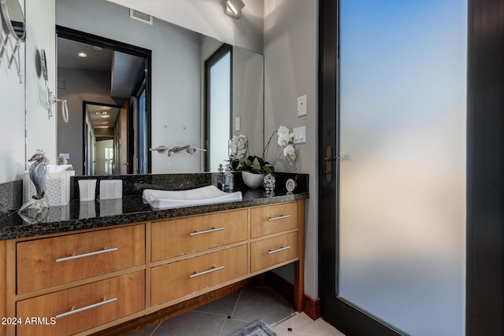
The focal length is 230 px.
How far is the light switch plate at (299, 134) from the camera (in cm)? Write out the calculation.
Edge pixels: (299, 126), (299, 143)
Actual span ≈ 12.1 cm
Span in the image = 143 - 126 = 17 px
Distance from the camera = focal length * actual span / span in the image = 230 * 12.1 / 17 = 163.7 cm
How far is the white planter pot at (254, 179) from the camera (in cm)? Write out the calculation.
Edge pixels: (242, 179), (264, 179)
Actual span ≈ 16.9 cm
Span in the image = 264 - 242 = 22 px
Distance from the camera = focal length * actual span / span in the image = 230 * 16.9 / 22 = 176.7 cm
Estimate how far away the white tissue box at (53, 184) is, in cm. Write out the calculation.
Edge pixels: (22, 174), (74, 174)
Actual span ≈ 24.6 cm
Span in the image = 74 - 22 = 52 px
Distance from the camera = focal length * actual span / span in the image = 230 * 24.6 / 52 = 108.8 cm
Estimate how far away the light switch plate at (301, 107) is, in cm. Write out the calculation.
Edge pixels: (302, 95), (301, 116)
Actual span ≈ 14.4 cm
Span in the image = sqrt((302 - 301)^2 + (116 - 95)^2) = 21 px
Distance from the camera = focal length * actual span / span in the image = 230 * 14.4 / 21 = 157.7 cm
